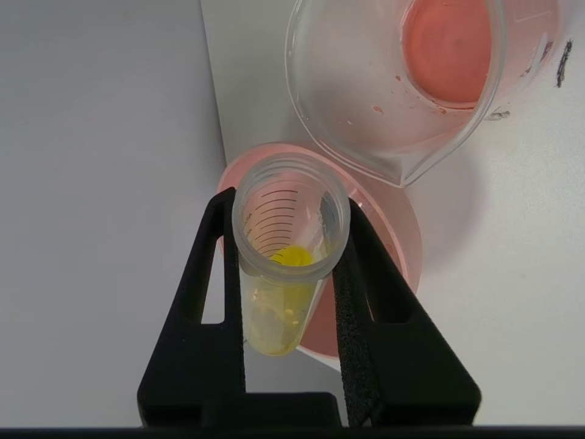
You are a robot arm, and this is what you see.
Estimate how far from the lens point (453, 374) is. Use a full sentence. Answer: From where the picture was taken, point (453, 374) is about 7.0 cm away.
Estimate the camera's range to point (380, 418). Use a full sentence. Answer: Point (380, 418) has a depth from the camera of 6.7 cm.
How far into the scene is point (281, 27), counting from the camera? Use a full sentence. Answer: Looking through the camera, point (281, 27) is about 28.1 cm away.
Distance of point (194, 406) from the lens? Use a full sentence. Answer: From the lens, point (194, 406) is about 6.3 cm away.
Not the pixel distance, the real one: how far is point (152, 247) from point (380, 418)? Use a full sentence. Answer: A string stretched from point (152, 247) to point (380, 418) would measure 29.1 cm.
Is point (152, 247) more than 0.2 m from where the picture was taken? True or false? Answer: True.
